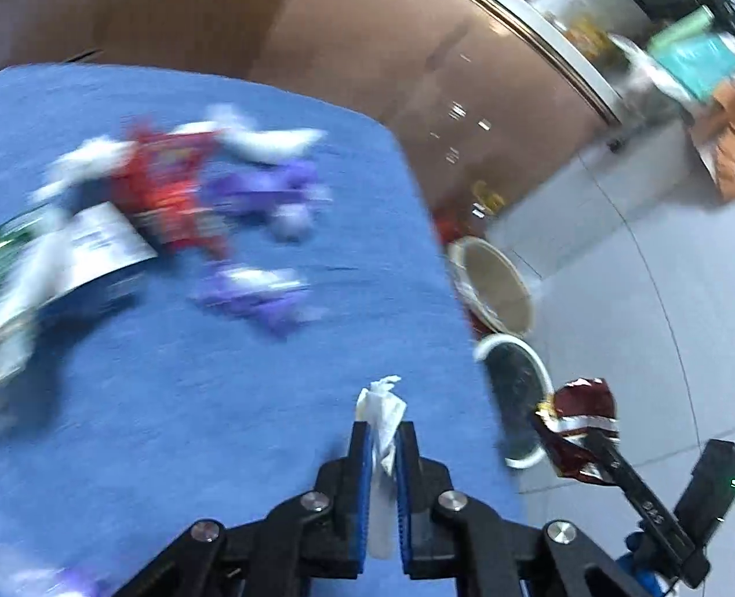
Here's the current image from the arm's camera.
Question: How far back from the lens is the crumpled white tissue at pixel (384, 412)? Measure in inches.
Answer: about 5.1 in

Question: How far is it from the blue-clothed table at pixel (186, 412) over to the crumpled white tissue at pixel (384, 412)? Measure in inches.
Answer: about 5.0 in

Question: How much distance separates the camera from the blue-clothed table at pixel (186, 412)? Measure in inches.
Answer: about 7.2 in

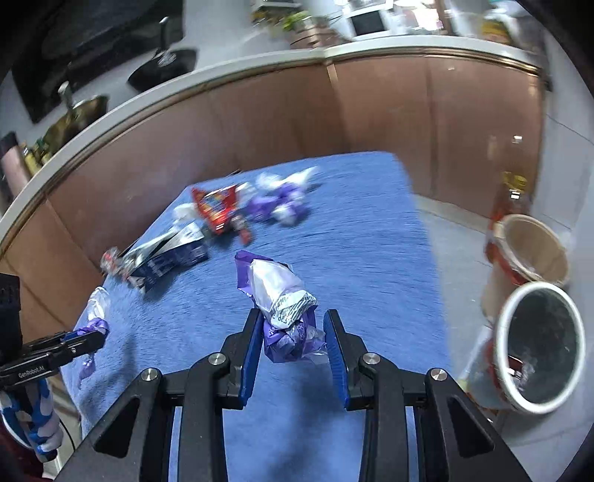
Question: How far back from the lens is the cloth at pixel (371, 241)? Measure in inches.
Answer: about 10.0 in

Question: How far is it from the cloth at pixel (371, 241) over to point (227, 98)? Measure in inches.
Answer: about 26.2 in

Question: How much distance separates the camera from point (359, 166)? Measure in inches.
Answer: about 15.9 in

